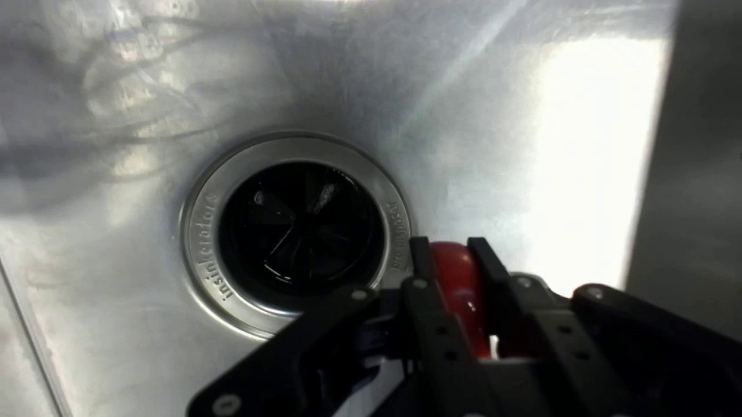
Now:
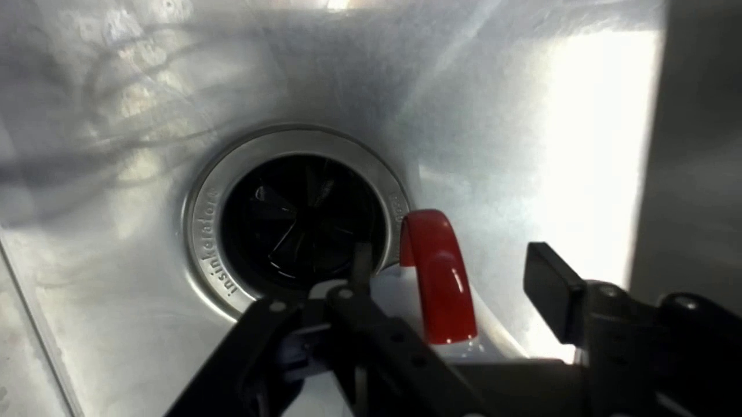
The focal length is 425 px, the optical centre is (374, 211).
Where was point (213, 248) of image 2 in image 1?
[210, 252]
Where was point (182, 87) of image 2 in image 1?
[184, 89]
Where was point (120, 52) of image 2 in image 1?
[123, 52]
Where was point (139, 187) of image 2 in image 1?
[136, 185]
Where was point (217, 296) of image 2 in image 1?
[212, 300]
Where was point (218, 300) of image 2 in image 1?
[213, 305]
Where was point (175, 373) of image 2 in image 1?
[166, 376]
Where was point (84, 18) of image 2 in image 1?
[87, 15]
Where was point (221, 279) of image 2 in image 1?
[217, 283]
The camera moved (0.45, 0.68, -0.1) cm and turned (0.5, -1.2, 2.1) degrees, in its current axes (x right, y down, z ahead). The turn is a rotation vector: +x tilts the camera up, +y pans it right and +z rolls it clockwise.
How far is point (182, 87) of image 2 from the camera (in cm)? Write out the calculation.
In image 1: (184, 89)
Lens distortion: small
With the camera's turn undone = (184, 89) rotated by (-0.5, 1.2, -2.1) degrees = (191, 101)
Parallax in y = 101 - 87 = 14 px
Pixels from centre = 101 - 211 = -110 px
Depth = (focal length * move down - pixels from centre * move ahead) / parallax = (425 * 0.68 - (-110) * (-0.1)) / 14 = (289 - 11) / 14 = 278 / 14 = 19.9 cm
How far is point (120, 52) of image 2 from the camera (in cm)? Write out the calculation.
In image 1: (123, 52)
Lens distortion: small
With the camera's turn undone = (123, 52) rotated by (-0.5, 1.2, -2.1) degrees = (130, 67)
Parallax in y = 67 - 52 = 15 px
Pixels from centre = 67 - 211 = -144 px
Depth = (focal length * move down - pixels from centre * move ahead) / parallax = (425 * 0.68 - (-144) * (-0.1)) / 15 = (289 - 14.4) / 15 = 274.6 / 15 = 18.3 cm
